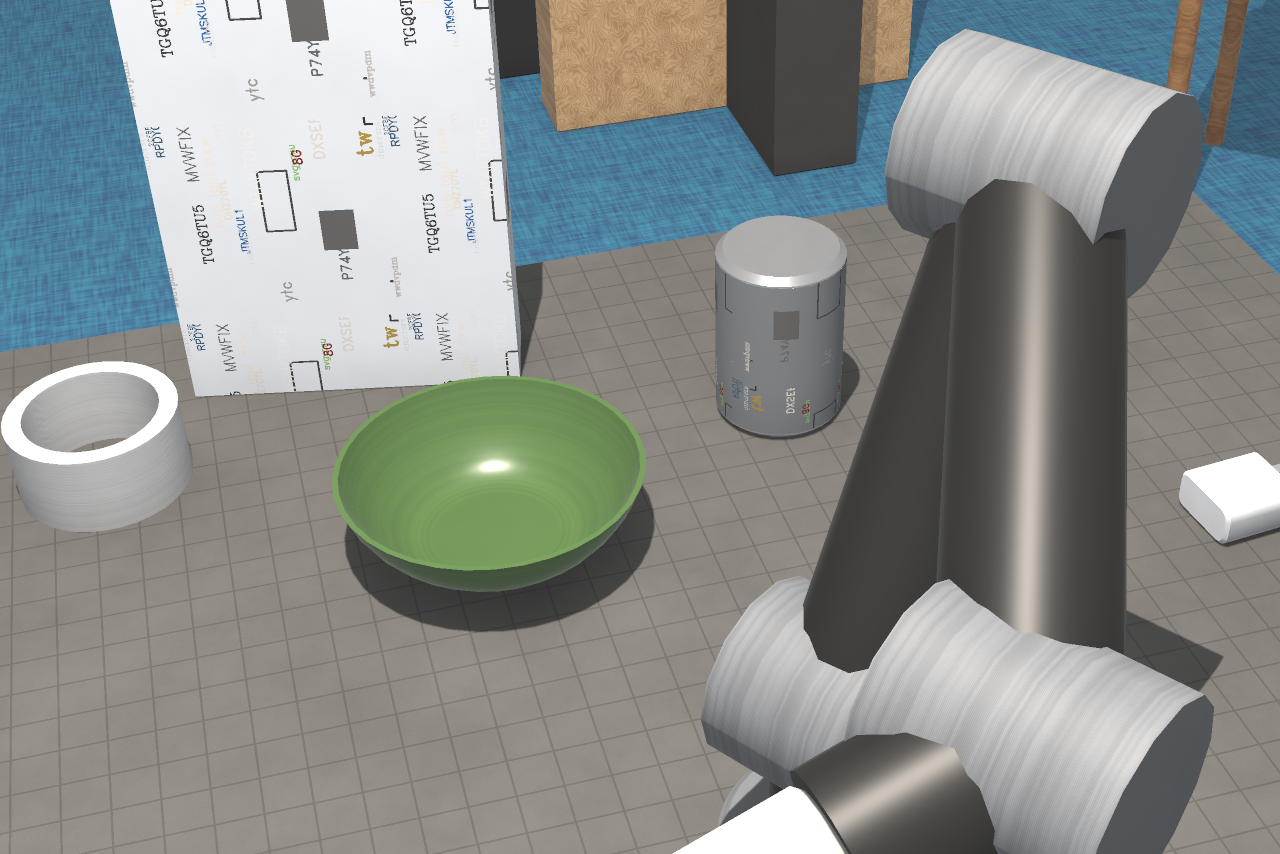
* **distance from camera to the spot at (118, 403):** 1.076 metres
* **distance camera to the bowl at (489, 481):** 1.039 metres
* **closer to viewer the spot at (1093, 82) vs the spot at (1216, 507):** The spot at (1093, 82)
* **direct distance the can at (779, 324)–the spot at (493, 519):** 0.191 metres
* **the can at (779, 324) range from camera:** 1.021 metres
